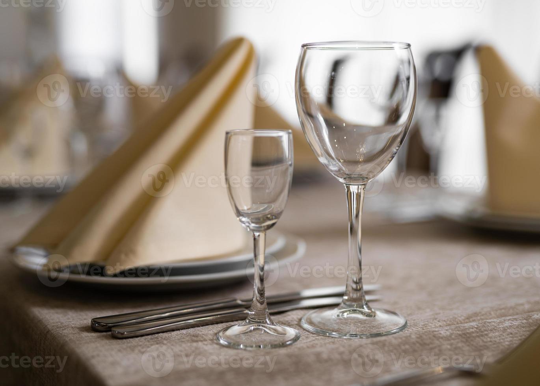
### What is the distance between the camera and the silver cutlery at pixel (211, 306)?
630 mm

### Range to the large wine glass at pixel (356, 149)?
599 mm

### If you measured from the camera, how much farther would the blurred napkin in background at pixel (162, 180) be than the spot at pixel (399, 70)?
104 mm

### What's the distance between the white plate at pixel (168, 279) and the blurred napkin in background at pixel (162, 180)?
87 mm

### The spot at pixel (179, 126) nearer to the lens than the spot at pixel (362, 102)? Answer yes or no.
no

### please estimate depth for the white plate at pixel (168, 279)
652 mm

